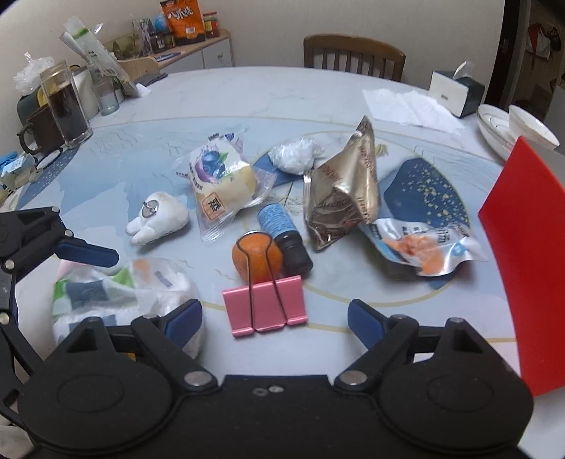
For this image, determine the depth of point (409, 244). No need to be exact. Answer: 20 cm.
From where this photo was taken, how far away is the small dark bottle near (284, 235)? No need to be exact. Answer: 20 cm.
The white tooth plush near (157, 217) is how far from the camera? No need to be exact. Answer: 21 cm.
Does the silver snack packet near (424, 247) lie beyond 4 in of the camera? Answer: Yes.
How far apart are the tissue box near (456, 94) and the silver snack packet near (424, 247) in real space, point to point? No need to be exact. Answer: 42 cm.
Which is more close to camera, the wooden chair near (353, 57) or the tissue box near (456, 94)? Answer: The tissue box.
